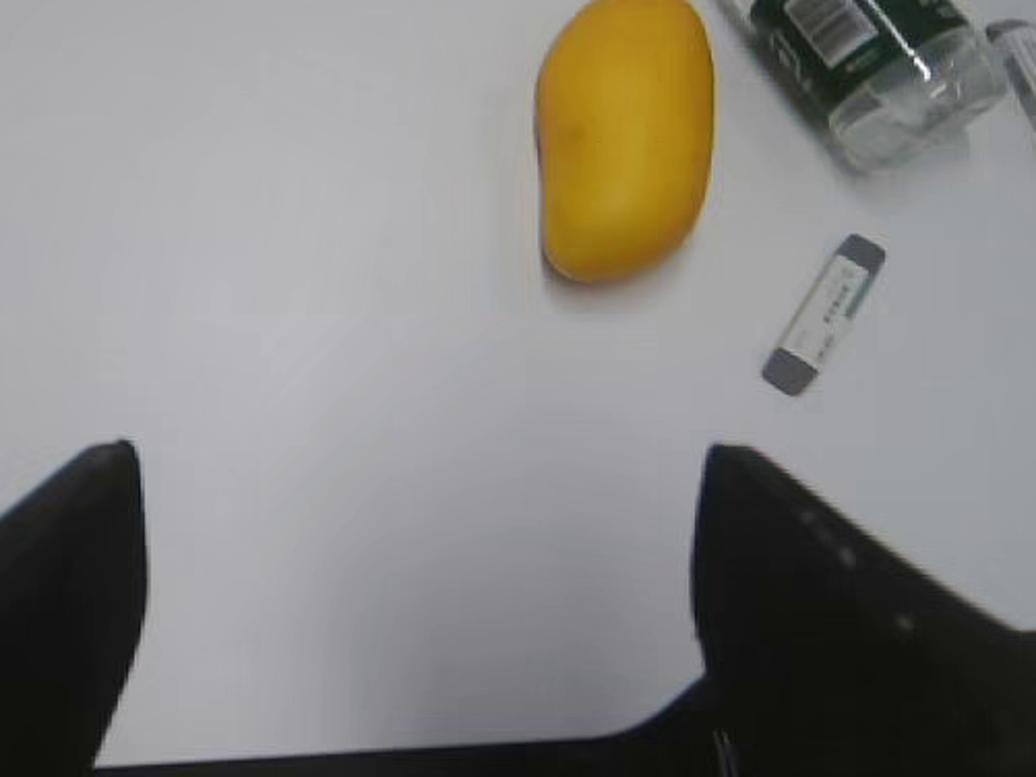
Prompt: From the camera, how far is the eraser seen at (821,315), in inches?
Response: 15 inches

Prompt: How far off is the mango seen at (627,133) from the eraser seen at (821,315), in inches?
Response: 4 inches

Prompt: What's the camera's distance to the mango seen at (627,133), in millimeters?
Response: 352 millimeters

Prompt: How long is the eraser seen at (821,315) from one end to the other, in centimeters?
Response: 7 centimeters

